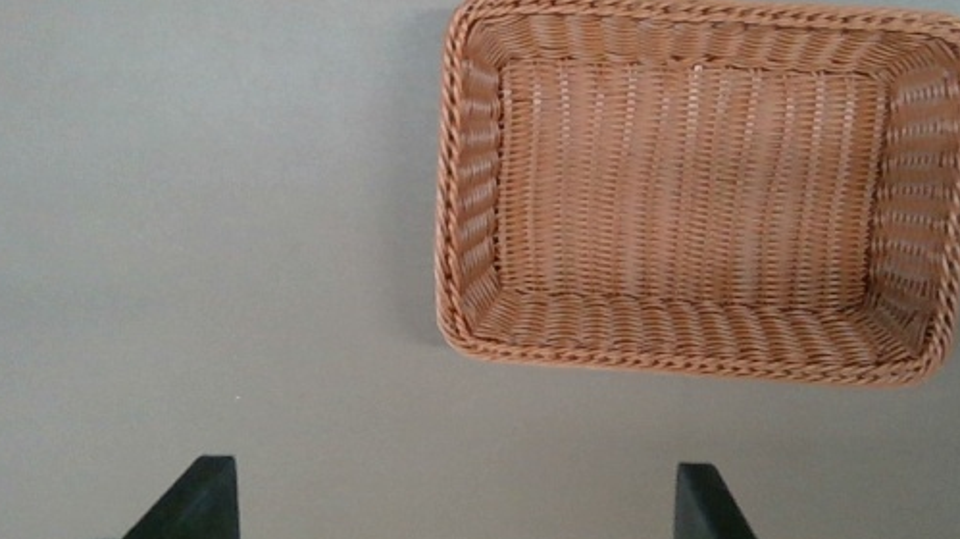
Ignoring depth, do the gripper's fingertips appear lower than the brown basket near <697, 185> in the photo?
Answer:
yes
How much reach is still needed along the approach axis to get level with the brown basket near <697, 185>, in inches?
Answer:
15.3
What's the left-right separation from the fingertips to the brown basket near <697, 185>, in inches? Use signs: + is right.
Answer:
5.9
